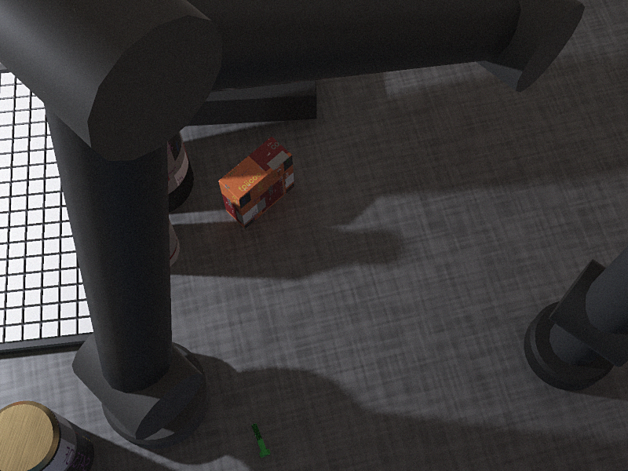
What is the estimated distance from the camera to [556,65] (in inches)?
38.04

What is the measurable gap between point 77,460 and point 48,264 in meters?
0.224

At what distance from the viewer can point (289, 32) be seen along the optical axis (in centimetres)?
41.4

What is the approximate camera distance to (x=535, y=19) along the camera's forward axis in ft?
1.863

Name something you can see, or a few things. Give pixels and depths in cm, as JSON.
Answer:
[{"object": "box", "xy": [257, 182], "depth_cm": 82.0}]

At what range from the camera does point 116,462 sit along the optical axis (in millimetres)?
780

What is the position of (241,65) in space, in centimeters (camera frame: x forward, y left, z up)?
(40.1, 3.7, 8.7)

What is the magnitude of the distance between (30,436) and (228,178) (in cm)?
31.7

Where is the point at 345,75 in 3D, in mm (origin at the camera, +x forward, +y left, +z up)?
(487, -20, 99)

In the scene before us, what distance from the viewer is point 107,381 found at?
67.7 centimetres

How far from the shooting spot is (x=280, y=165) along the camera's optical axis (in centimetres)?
83.0

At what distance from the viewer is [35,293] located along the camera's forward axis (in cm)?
83.5

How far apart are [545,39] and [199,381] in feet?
1.366

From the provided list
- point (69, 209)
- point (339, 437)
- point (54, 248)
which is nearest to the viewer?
point (69, 209)

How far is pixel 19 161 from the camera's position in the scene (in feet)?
2.950

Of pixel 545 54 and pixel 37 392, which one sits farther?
pixel 37 392

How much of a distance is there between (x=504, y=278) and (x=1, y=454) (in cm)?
52.9

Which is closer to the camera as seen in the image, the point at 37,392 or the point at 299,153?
the point at 37,392
